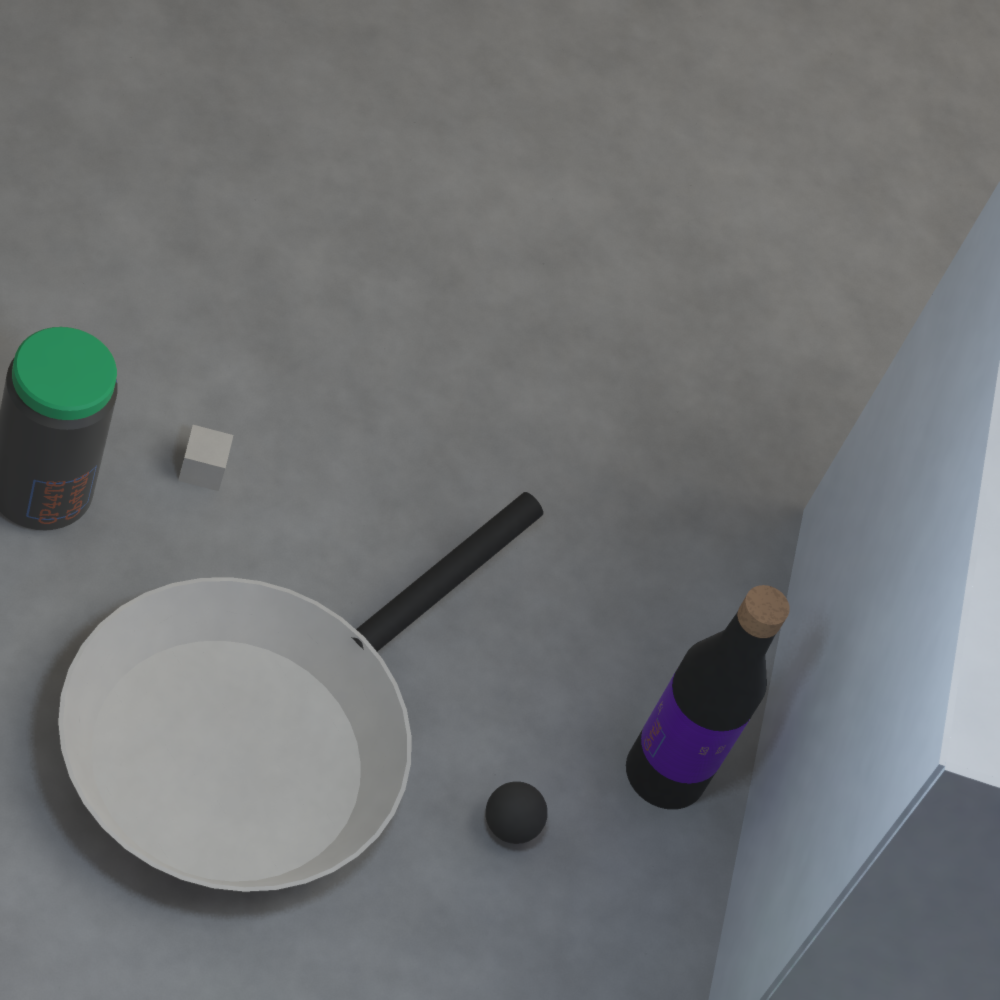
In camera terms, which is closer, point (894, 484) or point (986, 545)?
point (986, 545)

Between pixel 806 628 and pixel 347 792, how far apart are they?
0.35 m

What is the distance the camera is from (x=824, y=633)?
202.9 cm

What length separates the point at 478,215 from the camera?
2.35 metres

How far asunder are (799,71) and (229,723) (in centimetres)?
83.8

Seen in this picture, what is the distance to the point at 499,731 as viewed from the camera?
2.09m

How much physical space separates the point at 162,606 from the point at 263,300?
31.3cm

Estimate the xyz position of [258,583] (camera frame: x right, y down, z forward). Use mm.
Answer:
(-168, 58, 2056)

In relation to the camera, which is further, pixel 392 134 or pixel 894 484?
pixel 392 134

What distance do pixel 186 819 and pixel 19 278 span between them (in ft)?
1.52

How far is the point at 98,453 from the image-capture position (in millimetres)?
2036

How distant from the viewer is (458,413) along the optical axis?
2236mm

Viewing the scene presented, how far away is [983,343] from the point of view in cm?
183.3

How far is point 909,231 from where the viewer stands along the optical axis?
8.046ft

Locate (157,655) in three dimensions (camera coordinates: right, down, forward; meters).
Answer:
(-0.238, 0.108, 2.052)

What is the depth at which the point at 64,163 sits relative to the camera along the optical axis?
2.28 metres
